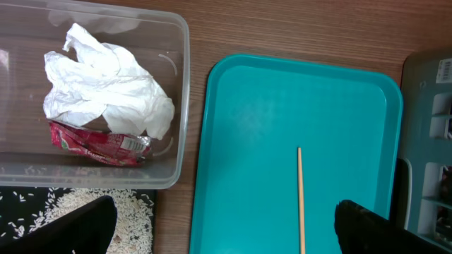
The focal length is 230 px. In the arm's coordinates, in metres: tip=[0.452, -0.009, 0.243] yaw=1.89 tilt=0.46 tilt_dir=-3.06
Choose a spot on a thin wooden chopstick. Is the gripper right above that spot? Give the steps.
Thin wooden chopstick: pixel (300, 162)
Going straight down, the gripper lands at: (206, 149)
Error right in the image ≈ 0.144 m
Error up in the image ≈ -0.021 m
Image right, in the arm's axes = (cos(yaw), sin(yaw)) = (cos(1.89), sin(1.89)) = (-0.314, 0.949)
Image up, in the arm's axes = (-sin(yaw), cos(yaw)) = (-0.949, -0.314)
Move = error right × image right + error up × image up = 0.144 × (-0.314, 0.949) + (-0.021) × (-0.949, -0.314) = (-0.025, 0.143) m
Goal = tip + move = (0.452, -0.009) + (-0.025, 0.143) = (0.427, 0.134) m
Length of the move = √((-0.025)² + 0.143²) = 0.145 m
Lined up (within 0.02 m)? 0.145 ≥ 0.02, so no
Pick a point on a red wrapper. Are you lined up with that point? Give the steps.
Red wrapper: pixel (115, 149)
Going straight down, the gripper lands at: (206, 149)
Error right in the image ≈ -0.124 m
Error up in the image ≈ 0.002 m
Image right, in the arm's axes = (cos(yaw), sin(yaw)) = (cos(1.89), sin(1.89)) = (-0.314, 0.949)
Image up, in the arm's axes = (-sin(yaw), cos(yaw)) = (-0.949, -0.314)
Move = error right × image right + error up × image up = -0.124 × (-0.314, 0.949) + 0.002 × (-0.949, -0.314) = (0.037, -0.118) m
Goal = tip + move = (0.452, -0.009) + (0.037, -0.118) = (0.489, -0.127) m
Length of the move = √(0.037² + (-0.118)²) = 0.124 m
Lined up (within 0.02 m)? 0.124 ≥ 0.02, so no
